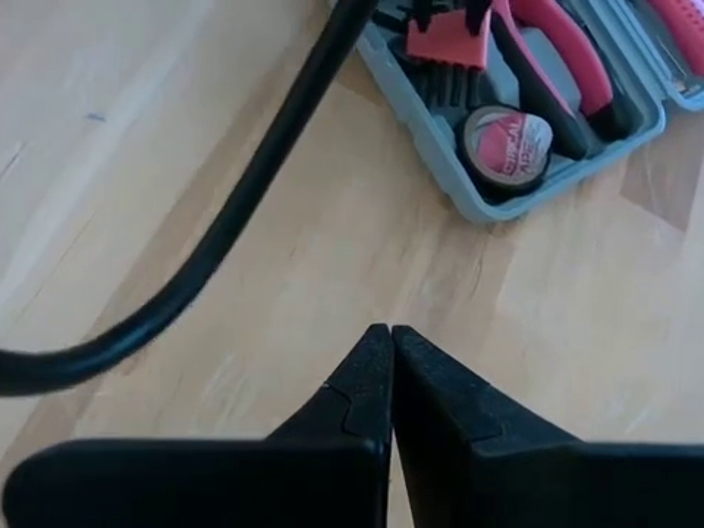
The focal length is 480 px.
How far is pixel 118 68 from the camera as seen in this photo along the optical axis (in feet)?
0.647

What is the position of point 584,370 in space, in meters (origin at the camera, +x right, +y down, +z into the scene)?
(0.107, 0.049, 0.221)

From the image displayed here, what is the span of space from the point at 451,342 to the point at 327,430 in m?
0.155

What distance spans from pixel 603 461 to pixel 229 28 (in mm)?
231

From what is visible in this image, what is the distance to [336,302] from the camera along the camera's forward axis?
0.199 metres

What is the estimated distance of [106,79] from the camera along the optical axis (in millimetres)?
195

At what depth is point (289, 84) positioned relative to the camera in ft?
0.712

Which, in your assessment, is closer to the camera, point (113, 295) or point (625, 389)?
point (113, 295)

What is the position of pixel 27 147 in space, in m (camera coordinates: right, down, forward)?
(-0.127, -0.046, 0.180)

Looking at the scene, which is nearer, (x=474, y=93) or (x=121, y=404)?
(x=121, y=404)

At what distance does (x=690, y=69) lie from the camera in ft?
0.805

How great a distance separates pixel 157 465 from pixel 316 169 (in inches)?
7.27

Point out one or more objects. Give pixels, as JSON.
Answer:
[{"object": "black cable", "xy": [214, 251]}]

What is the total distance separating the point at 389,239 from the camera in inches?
8.33

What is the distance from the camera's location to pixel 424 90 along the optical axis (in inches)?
8.50

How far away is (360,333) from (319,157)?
0.080m

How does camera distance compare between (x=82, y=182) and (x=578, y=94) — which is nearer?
(x=82, y=182)

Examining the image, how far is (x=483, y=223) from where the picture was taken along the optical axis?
0.742 feet
